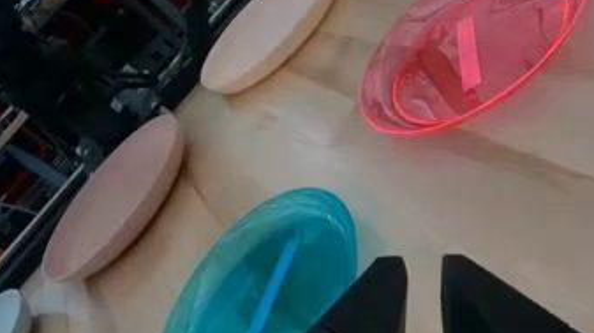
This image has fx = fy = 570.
1. Is the teal plate near (x=277, y=270) located on the left relative to the gripper in this image?
Yes
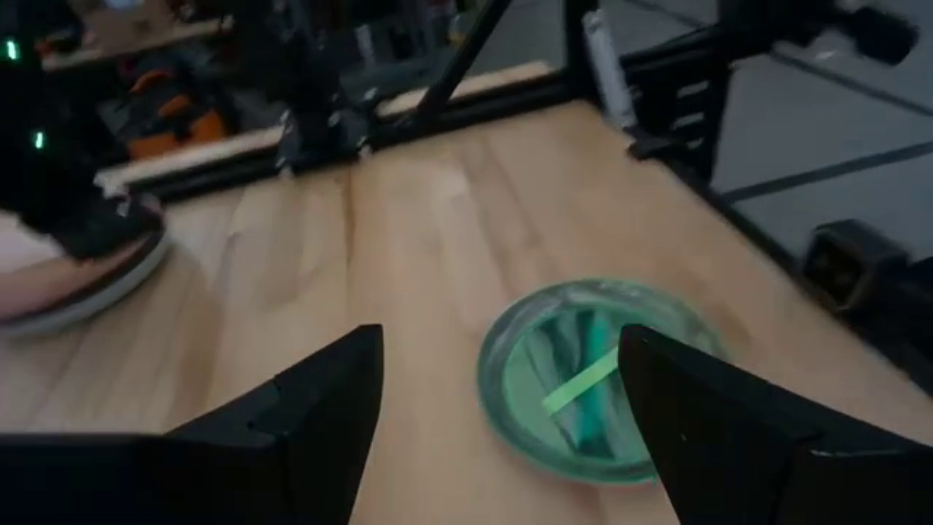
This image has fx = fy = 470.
2. Is the bright green strip near (x=604, y=366) located on the left relative to the gripper in this image?
No
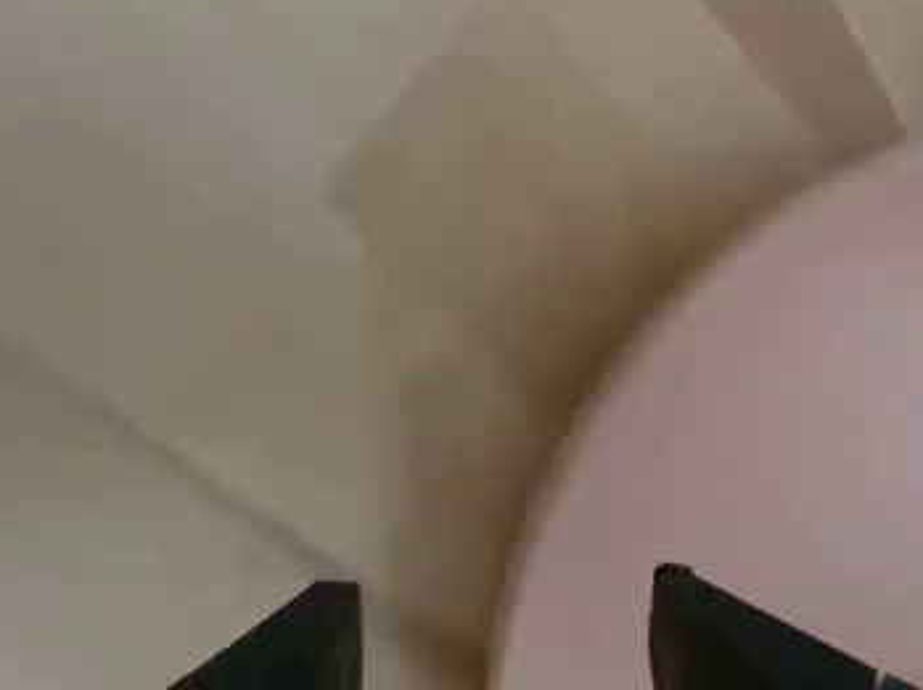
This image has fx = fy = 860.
3. Is the pale pink plate near (x=892, y=434) located on the left relative to the gripper in this image?
No
